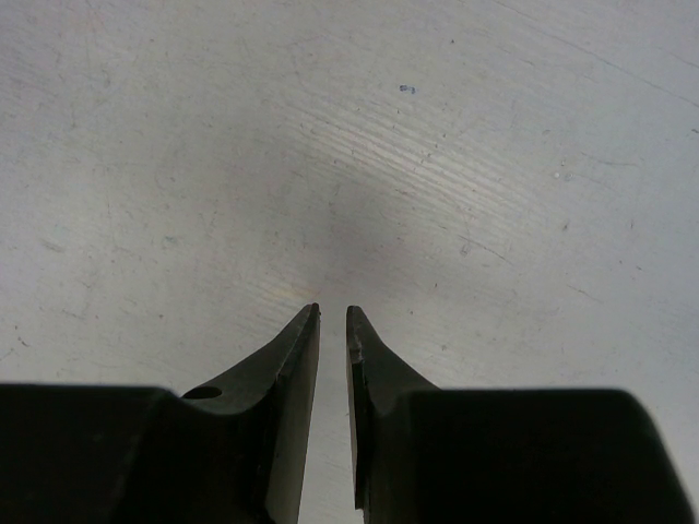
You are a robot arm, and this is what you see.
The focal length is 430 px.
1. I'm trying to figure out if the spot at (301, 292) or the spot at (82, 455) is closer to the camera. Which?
the spot at (82, 455)
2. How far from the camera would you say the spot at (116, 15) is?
18.7 cm
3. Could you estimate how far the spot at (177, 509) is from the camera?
3.4 cm
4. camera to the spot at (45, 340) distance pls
21.6 cm
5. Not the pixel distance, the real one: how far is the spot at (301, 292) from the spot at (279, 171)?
5.8 cm
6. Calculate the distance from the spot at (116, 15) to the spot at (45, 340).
16.0 cm
